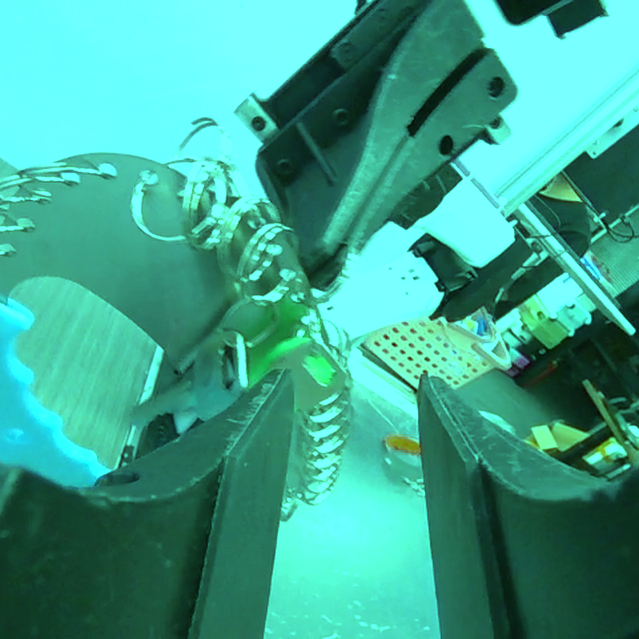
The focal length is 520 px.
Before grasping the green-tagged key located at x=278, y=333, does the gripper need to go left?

yes

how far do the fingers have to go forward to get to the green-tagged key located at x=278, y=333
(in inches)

0.5 inches

